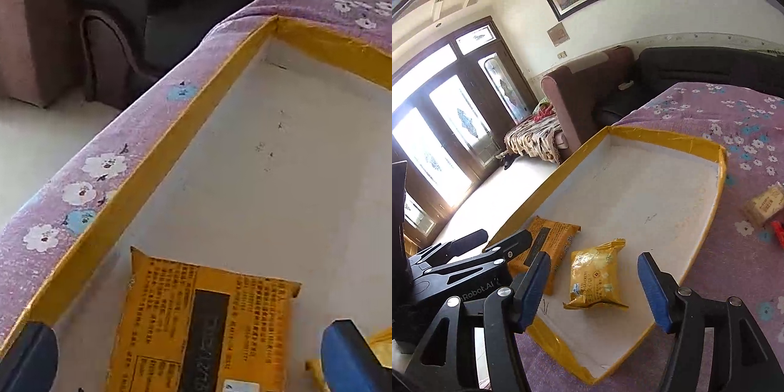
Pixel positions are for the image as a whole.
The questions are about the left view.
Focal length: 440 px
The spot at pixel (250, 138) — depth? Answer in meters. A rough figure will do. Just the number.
0.27
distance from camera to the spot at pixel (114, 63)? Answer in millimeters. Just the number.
1362
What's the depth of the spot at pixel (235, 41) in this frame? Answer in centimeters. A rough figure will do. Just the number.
35
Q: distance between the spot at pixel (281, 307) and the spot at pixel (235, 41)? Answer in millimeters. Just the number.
248
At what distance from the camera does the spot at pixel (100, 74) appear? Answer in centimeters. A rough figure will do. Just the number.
142
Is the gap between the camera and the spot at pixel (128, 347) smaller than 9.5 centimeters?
No
